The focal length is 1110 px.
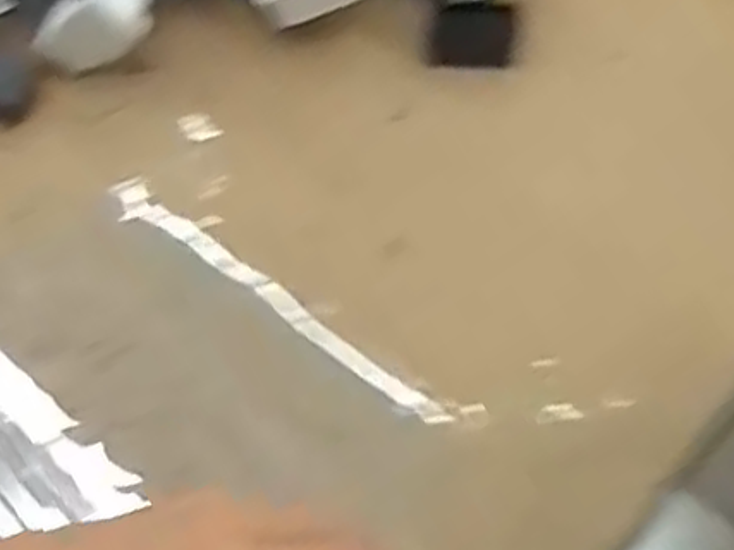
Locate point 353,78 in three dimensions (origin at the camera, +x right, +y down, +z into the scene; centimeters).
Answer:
(-0.7, -10.1, 56.5)

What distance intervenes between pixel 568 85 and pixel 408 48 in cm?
8.7

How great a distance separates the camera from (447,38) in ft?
1.889

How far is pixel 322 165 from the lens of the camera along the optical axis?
535 millimetres

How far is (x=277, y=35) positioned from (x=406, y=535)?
27.1 centimetres

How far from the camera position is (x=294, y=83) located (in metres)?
0.559

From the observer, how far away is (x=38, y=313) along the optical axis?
0.465 m

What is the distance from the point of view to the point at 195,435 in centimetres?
44.4

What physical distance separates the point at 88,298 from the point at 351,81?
181mm

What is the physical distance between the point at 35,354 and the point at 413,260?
0.180 metres

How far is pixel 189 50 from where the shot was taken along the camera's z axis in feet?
1.837

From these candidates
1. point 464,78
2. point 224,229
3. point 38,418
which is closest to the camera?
point 38,418

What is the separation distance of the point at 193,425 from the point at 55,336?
0.072 m

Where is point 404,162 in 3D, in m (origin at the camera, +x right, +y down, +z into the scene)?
(0.018, -0.055, 0.545)

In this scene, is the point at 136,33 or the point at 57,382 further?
the point at 136,33

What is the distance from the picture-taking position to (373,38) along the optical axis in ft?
1.911

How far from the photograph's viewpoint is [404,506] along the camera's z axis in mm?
438

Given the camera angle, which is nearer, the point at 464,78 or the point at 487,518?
the point at 487,518

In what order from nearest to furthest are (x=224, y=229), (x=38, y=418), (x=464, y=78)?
1. (x=38, y=418)
2. (x=224, y=229)
3. (x=464, y=78)

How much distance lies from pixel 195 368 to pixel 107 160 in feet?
0.407

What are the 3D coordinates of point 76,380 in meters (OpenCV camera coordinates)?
(-0.120, 0.044, 0.451)

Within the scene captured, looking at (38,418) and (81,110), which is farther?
(81,110)

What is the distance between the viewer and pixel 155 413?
0.447 meters
